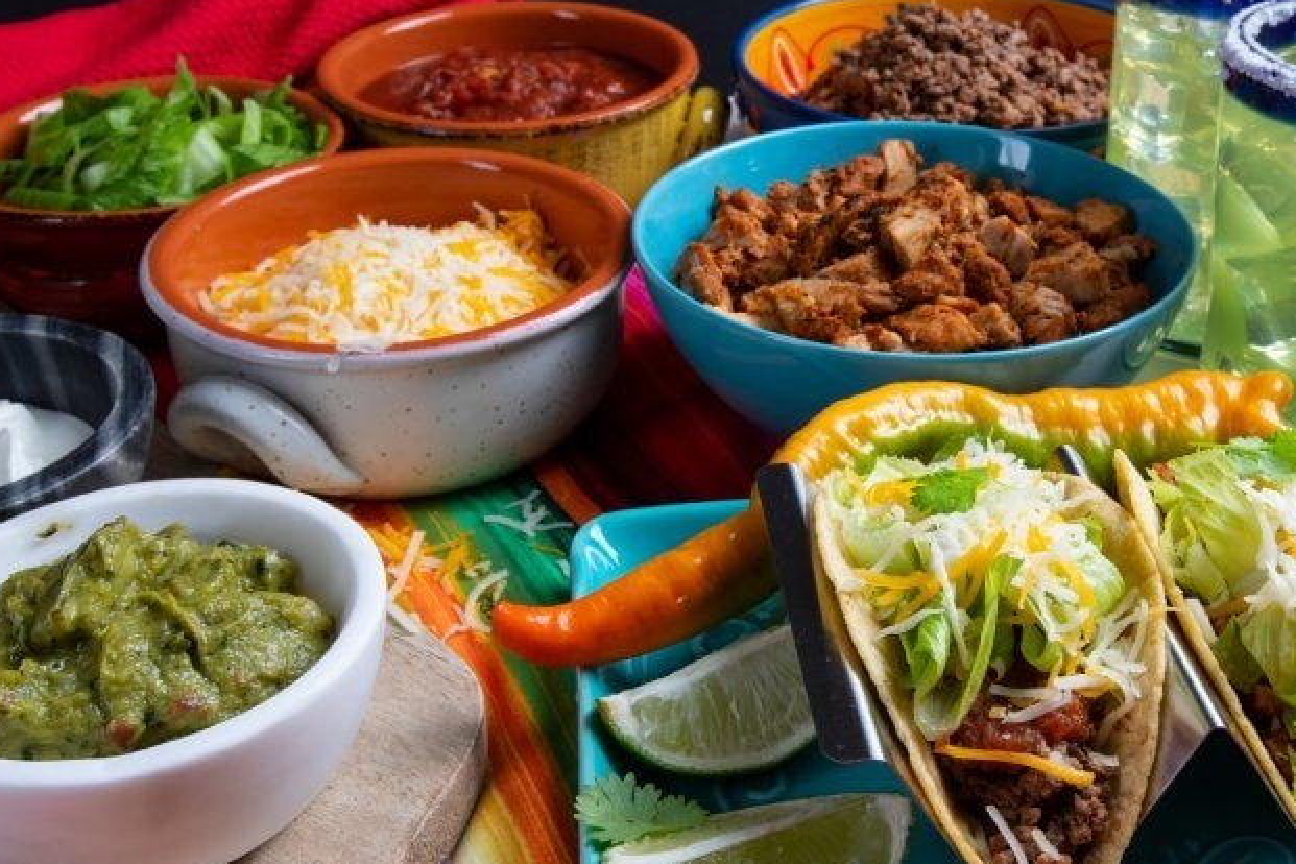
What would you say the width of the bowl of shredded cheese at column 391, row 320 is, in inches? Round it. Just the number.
5
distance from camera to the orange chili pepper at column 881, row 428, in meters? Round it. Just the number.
0.50
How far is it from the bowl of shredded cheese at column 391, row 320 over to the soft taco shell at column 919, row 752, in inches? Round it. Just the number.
8
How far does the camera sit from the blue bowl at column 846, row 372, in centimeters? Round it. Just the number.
53
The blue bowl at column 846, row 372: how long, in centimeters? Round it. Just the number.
15
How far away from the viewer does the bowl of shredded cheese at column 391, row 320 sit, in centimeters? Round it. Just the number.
55
